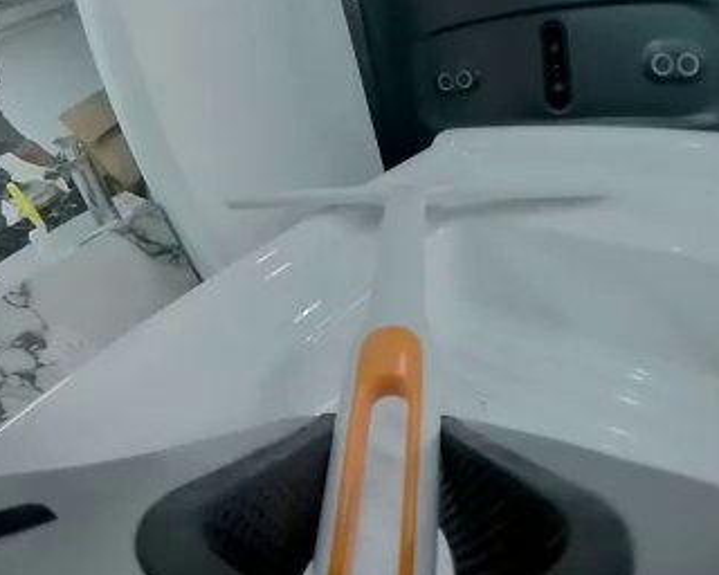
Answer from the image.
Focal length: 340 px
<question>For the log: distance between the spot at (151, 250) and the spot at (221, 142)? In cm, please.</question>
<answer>~20.7 centimetres</answer>
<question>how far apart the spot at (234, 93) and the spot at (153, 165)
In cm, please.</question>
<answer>~12.9 centimetres</answer>
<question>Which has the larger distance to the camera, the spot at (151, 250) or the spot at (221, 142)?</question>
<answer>the spot at (151, 250)</answer>
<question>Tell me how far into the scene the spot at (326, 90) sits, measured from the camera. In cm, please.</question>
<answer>~33.9 centimetres</answer>
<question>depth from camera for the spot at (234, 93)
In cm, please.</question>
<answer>~27.3 centimetres</answer>
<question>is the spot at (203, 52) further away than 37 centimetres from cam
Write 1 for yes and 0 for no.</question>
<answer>0</answer>
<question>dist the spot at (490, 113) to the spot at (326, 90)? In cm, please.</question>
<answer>~18.7 centimetres</answer>
